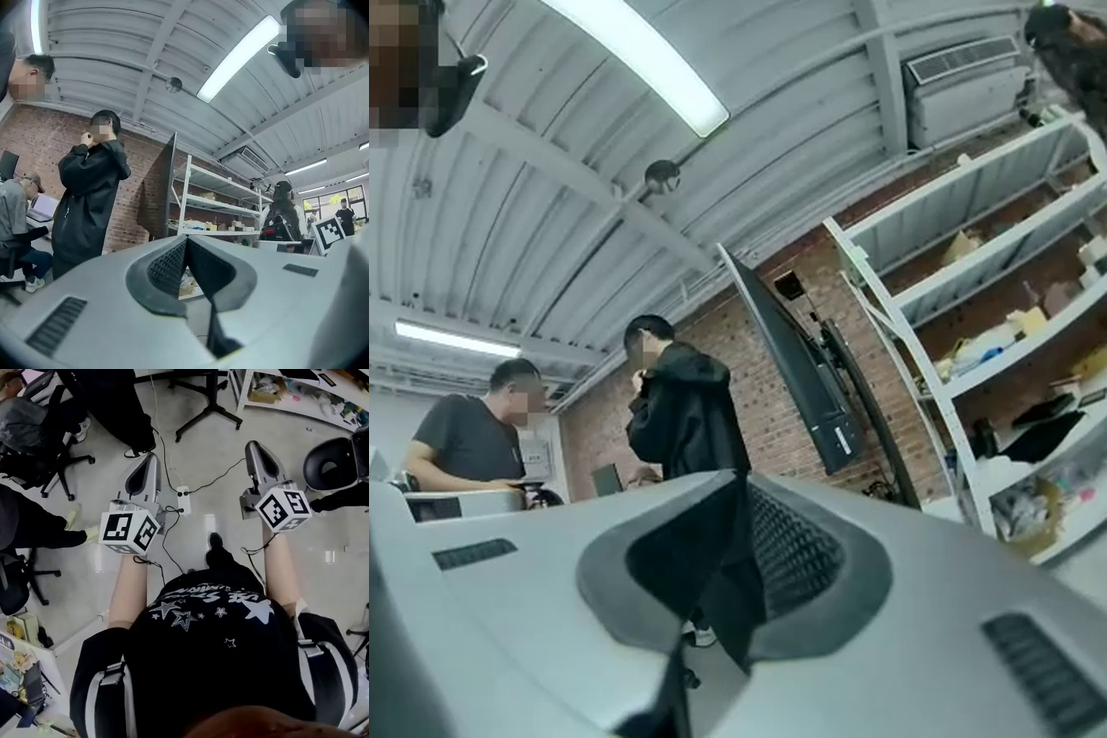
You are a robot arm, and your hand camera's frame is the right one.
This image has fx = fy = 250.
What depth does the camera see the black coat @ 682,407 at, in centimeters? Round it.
73
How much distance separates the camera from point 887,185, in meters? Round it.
1.57
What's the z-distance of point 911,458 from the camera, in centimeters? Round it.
132
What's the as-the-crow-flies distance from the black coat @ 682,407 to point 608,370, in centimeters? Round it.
268
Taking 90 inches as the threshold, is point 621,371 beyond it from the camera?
yes
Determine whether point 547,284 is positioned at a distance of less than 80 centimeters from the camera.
no
